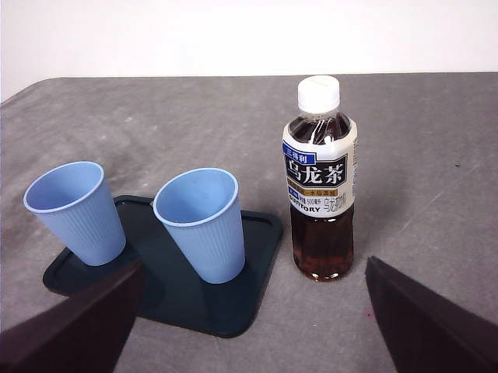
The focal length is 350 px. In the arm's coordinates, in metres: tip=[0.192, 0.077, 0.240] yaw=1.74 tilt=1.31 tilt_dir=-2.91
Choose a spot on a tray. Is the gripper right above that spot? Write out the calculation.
Tray: pixel (179, 299)
Going straight down, the gripper lands: below the image
Offset right in the image ≈ -0.126 m
Offset up in the image ≈ 0.147 m
Image right, in the arm's axes = (cos(yaw), sin(yaw)) = (cos(1.74), sin(1.74)) = (-0.168, 0.986)
Image up, in the arm's axes = (-sin(yaw), cos(yaw)) = (-0.986, -0.168)
Move = offset right × image right + offset up × image up = -0.126 × (-0.168, 0.986) + 0.147 × (-0.986, -0.168) = (-0.124, -0.149) m
Target = tip + move = (0.192, 0.077) + (-0.124, -0.149) = (0.068, -0.072) m
Distance to move = √((-0.124)² + (-0.149)²) = 0.194 m
Lined up (within 0.02 m)? 0.194 ≥ 0.02, so no
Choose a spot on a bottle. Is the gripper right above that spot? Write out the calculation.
Bottle: pixel (319, 145)
Going straight down, the gripper lands: below the image
Offset right in the image ≈ 0.039 m
Offset up in the image ≈ 0.149 m
Image right, in the arm's axes = (cos(yaw), sin(yaw)) = (cos(1.74), sin(1.74)) = (-0.168, 0.986)
Image up, in the arm's axes = (-sin(yaw), cos(yaw)) = (-0.986, -0.168)
Move = offset right × image right + offset up × image up = 0.039 × (-0.168, 0.986) + 0.149 × (-0.986, -0.168) = (-0.153, 0.013) m
Target = tip + move = (0.192, 0.077) + (-0.153, 0.013) = (0.039, 0.090) m
Distance to move = √((-0.153)² + 0.013²) = 0.154 m
Lined up (within 0.02 m)? 0.154 ≥ 0.02, so no
